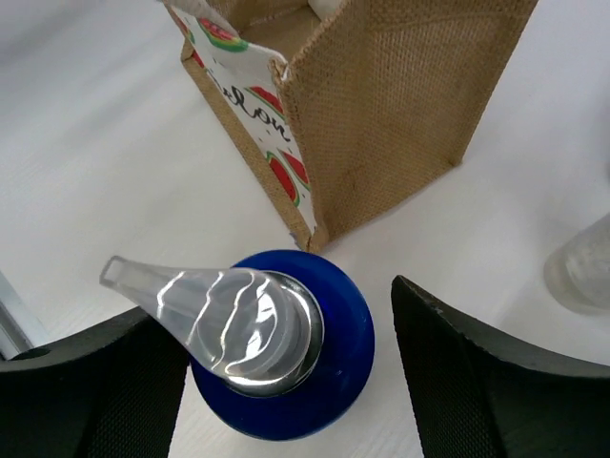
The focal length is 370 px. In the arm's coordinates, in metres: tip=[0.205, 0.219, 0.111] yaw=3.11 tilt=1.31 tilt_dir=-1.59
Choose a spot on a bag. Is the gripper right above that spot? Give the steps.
Bag: at (348, 110)
Going straight down, the gripper lands at: (295, 282)
Error right in the image ≈ 0.024 m
Error up in the image ≈ 0.075 m
Image right, in the arm's axes = (cos(yaw), sin(yaw)) = (cos(3.11), sin(3.11)) = (-1.000, 0.032)
Image up, in the arm's axes = (-sin(yaw), cos(yaw)) = (-0.032, -1.000)
Move = error right × image right + error up × image up = 0.024 × (-1.000, 0.032) + 0.075 × (-0.032, -1.000) = (-0.026, -0.074) m
Target = tip + move = (0.205, 0.219) + (-0.026, -0.074) = (0.179, 0.145) m
Distance to move = √((-0.026)² + (-0.074)²) = 0.078 m
Lined up (within 0.02 m)? 0.078 ≥ 0.02, so no
